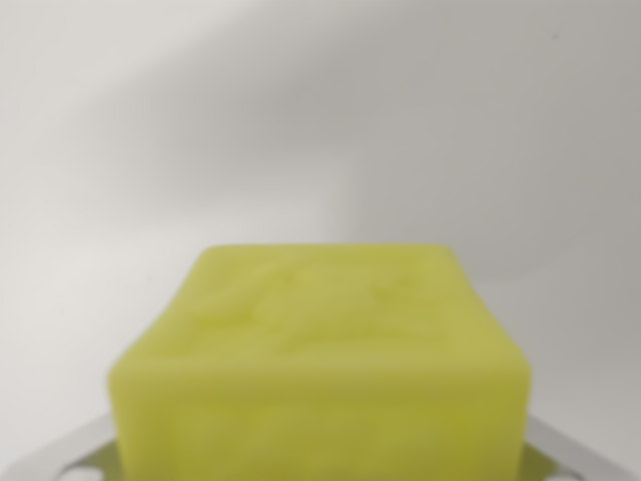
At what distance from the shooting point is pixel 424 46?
0.14m

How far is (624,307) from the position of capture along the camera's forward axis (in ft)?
0.56

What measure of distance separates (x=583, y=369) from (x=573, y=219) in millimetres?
55

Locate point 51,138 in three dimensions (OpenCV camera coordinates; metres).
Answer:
(-0.082, -0.031, 0.152)

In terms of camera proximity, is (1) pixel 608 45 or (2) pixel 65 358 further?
(2) pixel 65 358

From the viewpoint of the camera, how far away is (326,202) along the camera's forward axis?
15.9 cm

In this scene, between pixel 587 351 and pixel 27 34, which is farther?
pixel 587 351

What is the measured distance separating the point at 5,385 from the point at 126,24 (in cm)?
13.0

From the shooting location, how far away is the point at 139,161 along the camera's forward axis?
0.15 m

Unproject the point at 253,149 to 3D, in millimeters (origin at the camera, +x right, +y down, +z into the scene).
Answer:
(-23, -28, 154)

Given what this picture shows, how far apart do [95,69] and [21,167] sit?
0.127 ft

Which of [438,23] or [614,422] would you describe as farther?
[614,422]

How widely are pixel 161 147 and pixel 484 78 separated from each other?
0.10 meters

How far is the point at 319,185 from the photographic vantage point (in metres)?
0.16

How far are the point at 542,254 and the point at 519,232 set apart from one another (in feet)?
0.04

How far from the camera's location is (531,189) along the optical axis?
158 mm

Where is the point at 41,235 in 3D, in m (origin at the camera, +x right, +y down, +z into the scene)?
(-0.091, -0.002, 0.162)

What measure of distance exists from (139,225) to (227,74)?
2.16 inches

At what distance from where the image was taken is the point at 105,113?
15.0 centimetres

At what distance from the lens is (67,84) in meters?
0.15

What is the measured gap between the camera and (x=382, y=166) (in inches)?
6.13
